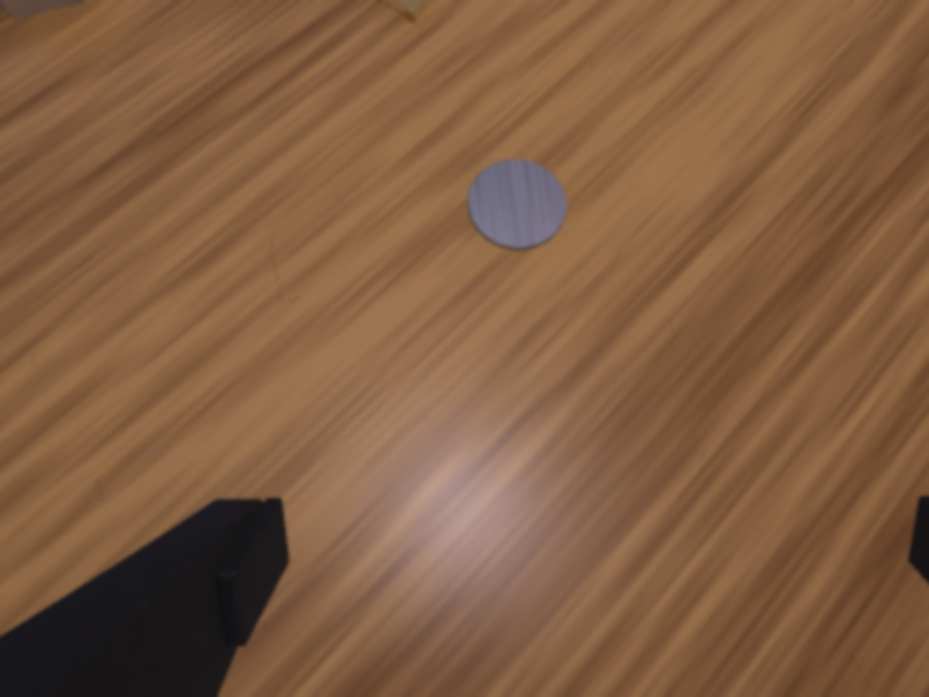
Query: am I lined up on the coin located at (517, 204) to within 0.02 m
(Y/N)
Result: N
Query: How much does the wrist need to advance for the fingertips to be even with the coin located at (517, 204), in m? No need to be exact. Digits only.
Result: 0.10
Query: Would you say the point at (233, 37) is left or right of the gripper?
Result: left
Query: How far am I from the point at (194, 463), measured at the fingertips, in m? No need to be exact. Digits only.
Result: 0.11
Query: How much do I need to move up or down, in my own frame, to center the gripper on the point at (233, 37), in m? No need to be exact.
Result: 0.07 up
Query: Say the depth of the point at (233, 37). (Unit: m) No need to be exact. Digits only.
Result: 0.20
